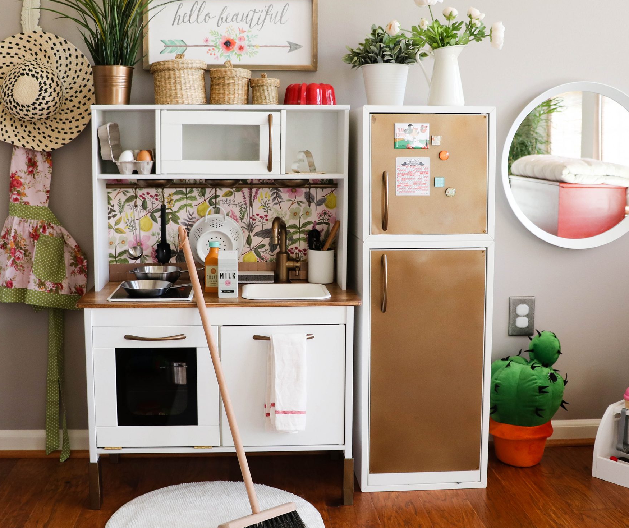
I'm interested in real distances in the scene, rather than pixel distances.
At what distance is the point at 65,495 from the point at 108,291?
0.81 meters

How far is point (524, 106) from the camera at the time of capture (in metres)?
2.88

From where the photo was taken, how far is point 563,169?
289 cm

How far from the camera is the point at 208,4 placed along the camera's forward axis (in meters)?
2.68

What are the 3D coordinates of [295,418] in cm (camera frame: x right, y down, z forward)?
(-7, 57, 238)

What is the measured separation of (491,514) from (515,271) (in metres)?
1.09

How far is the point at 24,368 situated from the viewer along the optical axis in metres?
2.87

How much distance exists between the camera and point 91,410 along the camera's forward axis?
7.77ft

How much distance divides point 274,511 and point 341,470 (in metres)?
0.66

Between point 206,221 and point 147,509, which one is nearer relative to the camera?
point 147,509

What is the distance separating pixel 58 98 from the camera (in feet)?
8.47

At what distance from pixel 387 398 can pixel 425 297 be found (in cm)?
42

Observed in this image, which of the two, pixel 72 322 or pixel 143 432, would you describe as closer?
pixel 143 432

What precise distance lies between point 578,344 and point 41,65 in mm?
2661

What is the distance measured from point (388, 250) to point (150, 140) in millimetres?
1057

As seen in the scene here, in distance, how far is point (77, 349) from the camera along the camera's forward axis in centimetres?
288

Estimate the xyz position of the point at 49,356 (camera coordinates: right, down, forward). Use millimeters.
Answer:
(-1146, 398, 2791)

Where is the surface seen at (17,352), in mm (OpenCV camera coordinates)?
(-1315, 393, 2855)

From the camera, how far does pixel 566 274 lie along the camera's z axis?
302 centimetres

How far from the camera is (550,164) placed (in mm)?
2890

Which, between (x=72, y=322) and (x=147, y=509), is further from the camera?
(x=72, y=322)
